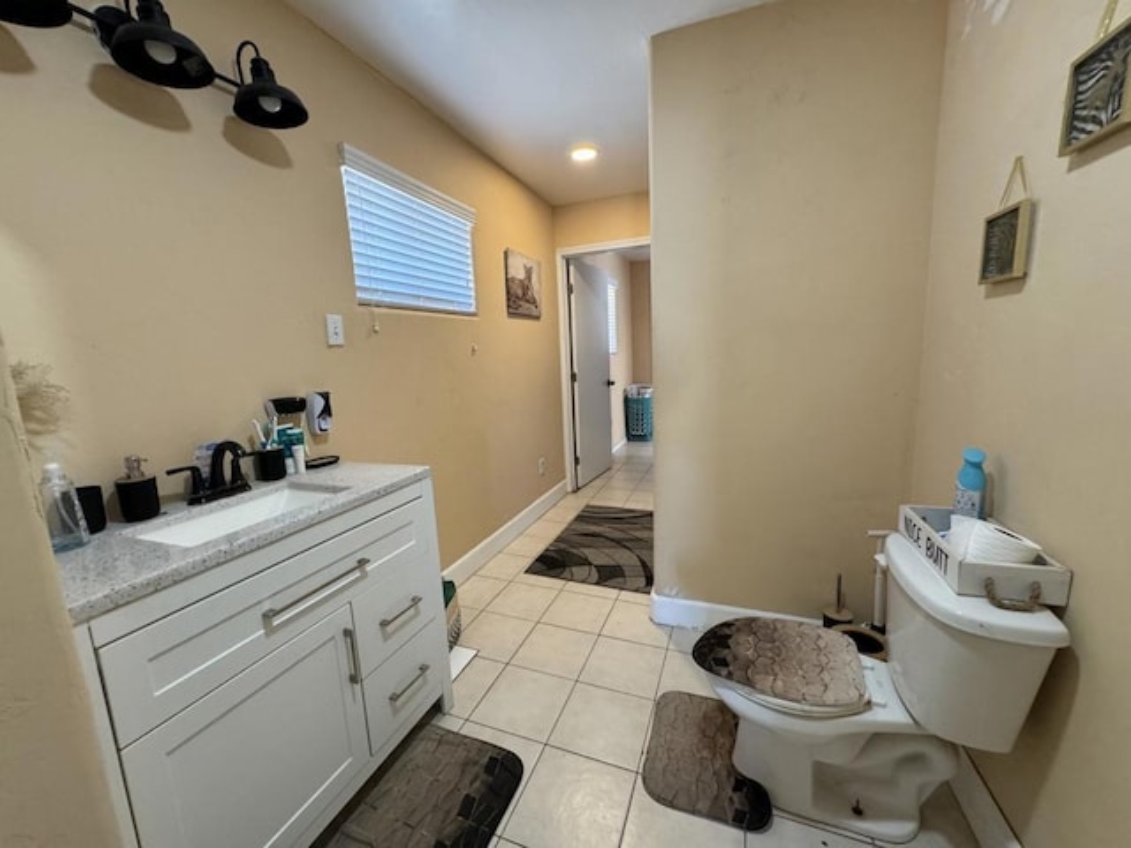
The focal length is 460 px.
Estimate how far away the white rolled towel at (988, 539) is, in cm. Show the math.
Endpoints: (947, 534), (1040, 554)
Physical size ≈ 20.0 cm
Apparent size = √((1040 − 947)² + (554 − 534)²) = 95 px
Depth = focal length × physical size / apparent size = 460 × 20.0 / 95 = 96.8 cm
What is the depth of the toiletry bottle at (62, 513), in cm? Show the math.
Endpoints: (50, 463), (72, 549)
Physical size ≈ 18.5 cm
Apparent size = √((72 − 50)² + (549 − 463)²) = 89 px
Depth = focal length × physical size / apparent size = 460 × 18.5 / 89 = 95.6 cm
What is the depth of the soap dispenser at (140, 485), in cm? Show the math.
Endpoints: (130, 455), (142, 521)
Physical size ≈ 16.5 cm
Apparent size = √((142 − 130)² + (521 − 455)²) = 67 px
Depth = focal length × physical size / apparent size = 460 × 16.5 / 67 = 113.3 cm
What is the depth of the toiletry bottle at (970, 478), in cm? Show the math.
Endpoints: (975, 447), (968, 516)
Physical size ≈ 17.4 cm
Apparent size = √((975 − 968)² + (516 − 447)²) = 69 px
Depth = focal length × physical size / apparent size = 460 × 17.4 / 69 = 116.0 cm
